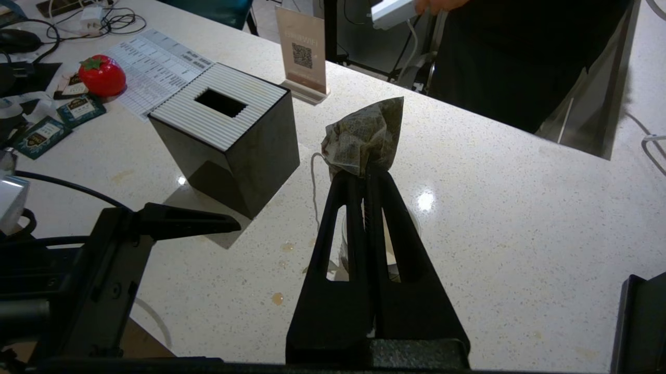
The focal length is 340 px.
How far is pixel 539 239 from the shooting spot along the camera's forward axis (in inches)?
18.36

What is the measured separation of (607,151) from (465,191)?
0.905ft

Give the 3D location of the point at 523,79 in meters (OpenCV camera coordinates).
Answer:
(0.395, -0.226, 0.688)

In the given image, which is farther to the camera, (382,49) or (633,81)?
(382,49)

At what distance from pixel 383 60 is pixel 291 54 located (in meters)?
1.26

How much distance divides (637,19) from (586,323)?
2.684 feet

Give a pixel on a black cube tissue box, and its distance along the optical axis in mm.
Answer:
(229, 135), 396 mm

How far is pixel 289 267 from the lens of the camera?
0.46 m

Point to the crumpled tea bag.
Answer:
(367,130)

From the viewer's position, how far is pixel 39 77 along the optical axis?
72.0cm

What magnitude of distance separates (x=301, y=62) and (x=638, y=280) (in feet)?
1.97

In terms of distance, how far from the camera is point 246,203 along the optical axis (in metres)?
0.47

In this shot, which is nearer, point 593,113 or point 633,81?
point 633,81

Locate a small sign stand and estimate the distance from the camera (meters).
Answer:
(302, 52), 0.597 meters

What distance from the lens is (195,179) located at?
0.50 meters

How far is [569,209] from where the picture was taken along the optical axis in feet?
1.62

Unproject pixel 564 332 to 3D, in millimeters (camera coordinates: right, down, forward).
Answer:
(276, 173, 394)

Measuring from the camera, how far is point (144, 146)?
60.3 centimetres

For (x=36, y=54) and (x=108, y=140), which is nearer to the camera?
(x=108, y=140)

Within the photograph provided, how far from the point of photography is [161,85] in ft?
2.31
